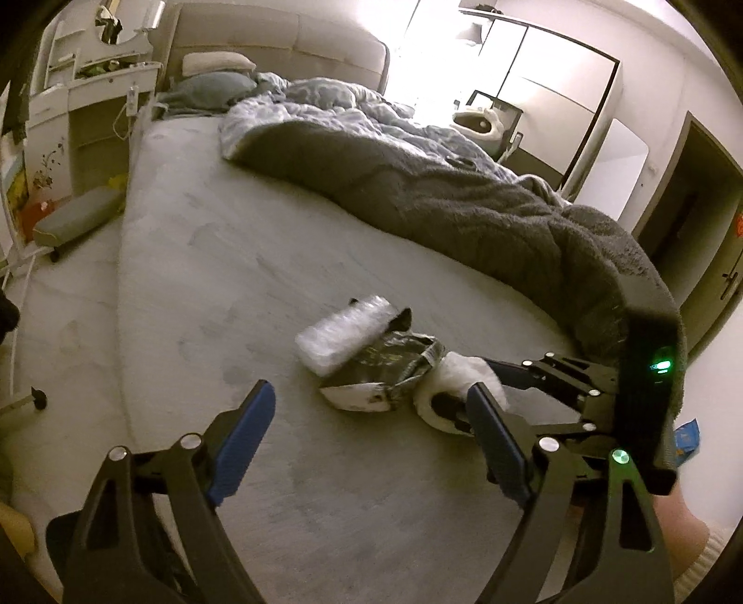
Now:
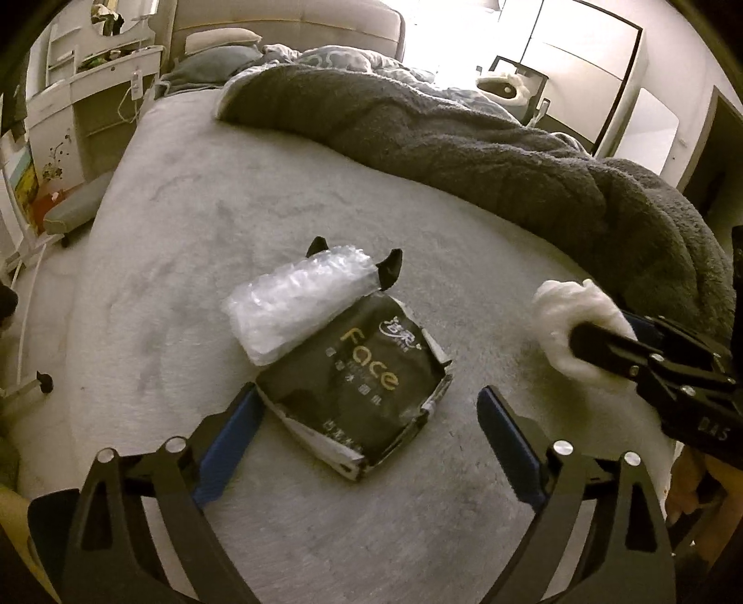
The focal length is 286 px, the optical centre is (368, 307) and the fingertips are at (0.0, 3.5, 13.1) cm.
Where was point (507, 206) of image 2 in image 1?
[481, 261]
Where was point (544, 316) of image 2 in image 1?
[510, 356]
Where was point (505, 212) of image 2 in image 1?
[479, 266]
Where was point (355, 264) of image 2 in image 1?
[383, 310]
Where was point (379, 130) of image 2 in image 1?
[381, 195]
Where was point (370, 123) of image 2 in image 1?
[374, 188]
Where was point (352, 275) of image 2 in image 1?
[382, 319]
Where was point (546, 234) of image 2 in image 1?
[513, 283]
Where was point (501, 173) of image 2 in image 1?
[477, 234]
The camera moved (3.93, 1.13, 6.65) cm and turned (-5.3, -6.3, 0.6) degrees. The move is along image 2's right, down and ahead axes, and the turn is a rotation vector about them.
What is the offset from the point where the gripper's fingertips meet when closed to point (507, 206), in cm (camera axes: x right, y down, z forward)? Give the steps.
In image 1: (481, 261)
Lens distortion: too large to triangulate
Estimated depth: about 25.2 cm
Right of the camera: about 14.0 cm
Down from the camera: about -10.2 cm
From the fingertips = (right, down, depth) - fingertips = (14.0, -10.2, 25.2) - (0.0, 3.5, 13.1) = (14.0, -13.7, 12.1) cm
Would the fingertips close on that exact spot? no
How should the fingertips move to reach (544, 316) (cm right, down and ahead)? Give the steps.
In image 1: (510, 356)
Lens distortion: significant, but it mostly cancels in the depth
With the camera's turn undone = (510, 356) rotated by (5.3, 6.3, -0.6) degrees = (550, 330)
Shift in y = 330 - 316 = 14 px
Pixels from centre = 330 - 307 = 23 px
Depth = (focal length * move down - pixels from centre * move ahead) / shift = (286 * 1.13 - 23 * 6.65) / 14 = (323.18 - 152.95) / 14 = 170.23 / 14 = 12.2 cm
Right of the camera: about 8.7 cm
Down from the camera: about 0.4 cm
From the fingertips = (right, down, depth) - fingertips = (8.7, 0.4, 12.2) - (0.0, 3.5, 13.1) = (8.7, -3.1, -0.9) cm
Would the fingertips close on that exact spot? no
